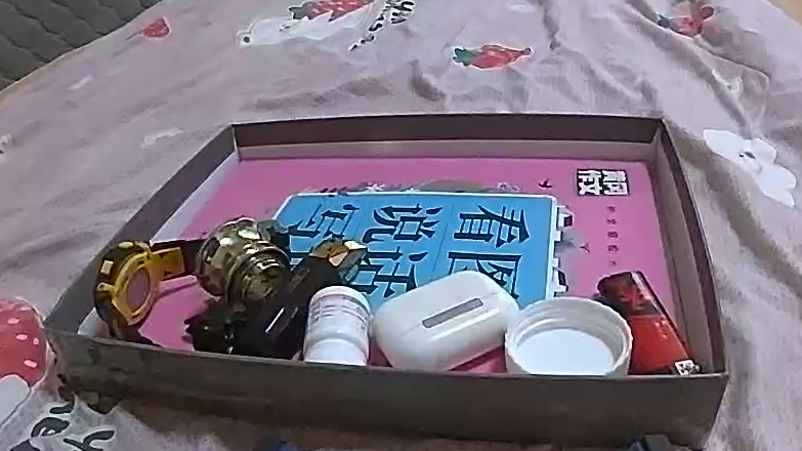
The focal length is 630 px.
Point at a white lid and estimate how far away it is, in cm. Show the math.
Position in the image: (568, 342)
Edges: (505, 336), (629, 336)
Size in the image = 629 - 505 = 124 px
Actual size ≈ 5.0 cm
Distance from the camera = focal length · actual size / size in the image = 630 · 5.0 / 124 = 25.4 cm
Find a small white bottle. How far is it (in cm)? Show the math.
Position in the image: (338, 327)
Edges: (306, 324), (370, 327)
Size in the image = √((370 - 306)² + (327 - 324)²) = 64 px
Actual size ≈ 2.6 cm
Distance from the camera = focal length · actual size / size in the image = 630 · 2.6 / 64 = 25.6 cm
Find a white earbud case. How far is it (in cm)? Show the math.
Position in the image: (441, 327)
Edges: (382, 350), (511, 297)
Size in the image = √((511 - 382)² + (350 - 297)²) = 139 px
Actual size ≈ 5.8 cm
Distance from the camera = focal length · actual size / size in the image = 630 · 5.8 / 139 = 26.3 cm
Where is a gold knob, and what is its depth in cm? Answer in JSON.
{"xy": [243, 260], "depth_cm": 27.8}
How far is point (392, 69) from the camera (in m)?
0.543
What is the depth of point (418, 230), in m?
0.344
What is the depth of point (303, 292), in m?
0.275
